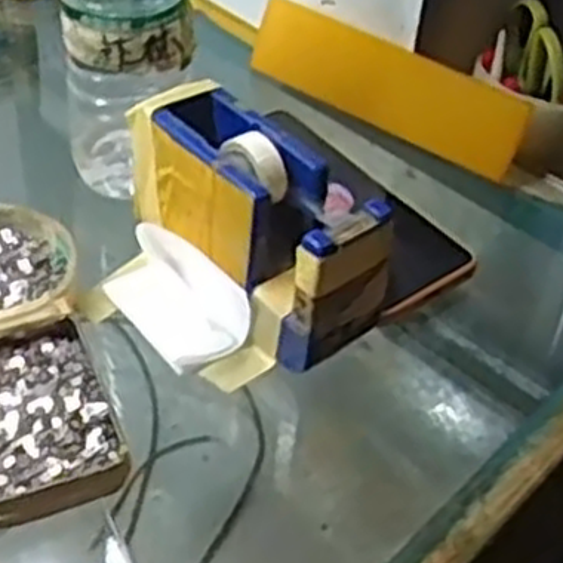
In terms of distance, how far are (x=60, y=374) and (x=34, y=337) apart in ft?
0.097

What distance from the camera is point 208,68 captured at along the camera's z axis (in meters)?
0.715

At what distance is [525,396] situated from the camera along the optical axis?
27.13 inches

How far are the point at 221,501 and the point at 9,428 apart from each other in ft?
0.741

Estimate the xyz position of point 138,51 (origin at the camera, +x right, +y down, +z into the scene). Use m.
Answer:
(-0.069, -0.111, 0.481)

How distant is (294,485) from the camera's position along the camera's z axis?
24.90 inches

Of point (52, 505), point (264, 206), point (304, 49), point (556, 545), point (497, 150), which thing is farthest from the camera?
point (556, 545)

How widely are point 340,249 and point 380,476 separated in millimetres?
269

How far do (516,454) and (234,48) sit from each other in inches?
14.82

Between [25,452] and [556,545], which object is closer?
[25,452]

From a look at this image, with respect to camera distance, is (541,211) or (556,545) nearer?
(541,211)

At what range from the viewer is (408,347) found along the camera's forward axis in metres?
0.715

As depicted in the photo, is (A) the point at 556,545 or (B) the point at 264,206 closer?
(B) the point at 264,206

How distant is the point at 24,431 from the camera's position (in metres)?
0.416

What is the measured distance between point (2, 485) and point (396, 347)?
0.368 metres

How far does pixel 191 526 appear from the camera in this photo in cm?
60.4

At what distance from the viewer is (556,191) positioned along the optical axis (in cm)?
60.1

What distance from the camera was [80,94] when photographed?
515 millimetres

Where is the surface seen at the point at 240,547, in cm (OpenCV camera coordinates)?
(-2.4, 15.7, 61.1)

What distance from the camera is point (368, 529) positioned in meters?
0.617

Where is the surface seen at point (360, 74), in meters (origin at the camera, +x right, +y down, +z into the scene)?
(0.050, -0.129, 0.621)

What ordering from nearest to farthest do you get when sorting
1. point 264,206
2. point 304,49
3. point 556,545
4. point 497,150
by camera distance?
point 264,206 < point 497,150 < point 304,49 < point 556,545

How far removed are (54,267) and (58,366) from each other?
2.54 inches
